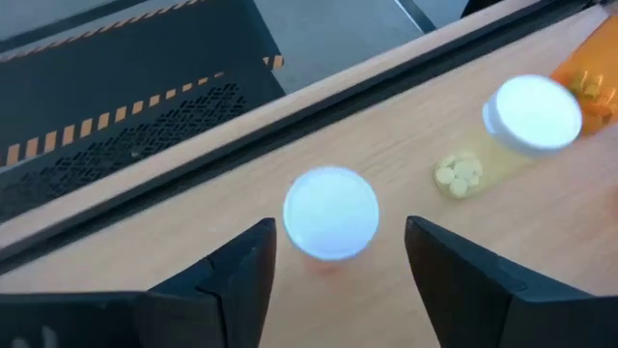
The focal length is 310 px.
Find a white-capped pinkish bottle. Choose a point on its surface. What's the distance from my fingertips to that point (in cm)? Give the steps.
Where the fingertips would meet: pixel (340, 231), depth ≈ 11.0 cm
White-capped pinkish bottle: pixel (331, 215), depth ≈ 8.3 cm
Ahead = object depth - fingertip depth = 8.3 - 11.0 = -2.7 cm
Right of the fingertips ≈ -0.5 cm
Down from the fingertips ≈ -0.9 cm
Distance = √(ahead² + right² + down²) = √((-2.7)² + (-0.5)² + (-0.9)²) = 2.9 cm
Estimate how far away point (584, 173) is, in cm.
15.2
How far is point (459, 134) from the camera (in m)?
0.160
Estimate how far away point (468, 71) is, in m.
0.176
